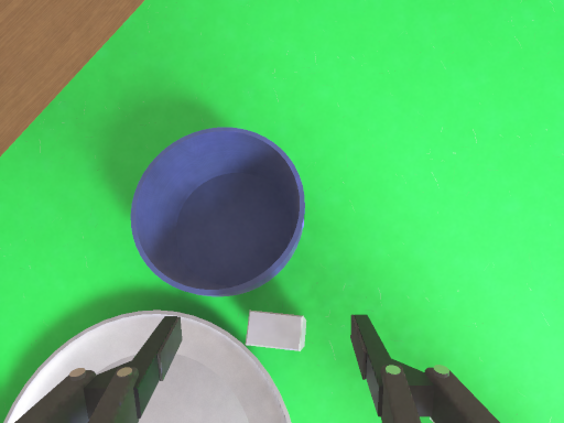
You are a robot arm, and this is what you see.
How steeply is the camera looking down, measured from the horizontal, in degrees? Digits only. 72
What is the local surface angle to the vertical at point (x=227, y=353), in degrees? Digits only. 68
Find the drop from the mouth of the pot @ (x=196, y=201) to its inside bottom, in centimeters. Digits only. 5.8
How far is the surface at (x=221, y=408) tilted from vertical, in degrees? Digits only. 90
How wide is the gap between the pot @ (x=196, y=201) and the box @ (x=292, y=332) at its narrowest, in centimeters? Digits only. 1.7
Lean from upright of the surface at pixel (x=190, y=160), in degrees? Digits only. 7
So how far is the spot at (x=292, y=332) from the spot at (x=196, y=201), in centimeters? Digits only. 16.8
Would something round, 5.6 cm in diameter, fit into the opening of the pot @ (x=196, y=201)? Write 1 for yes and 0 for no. 1
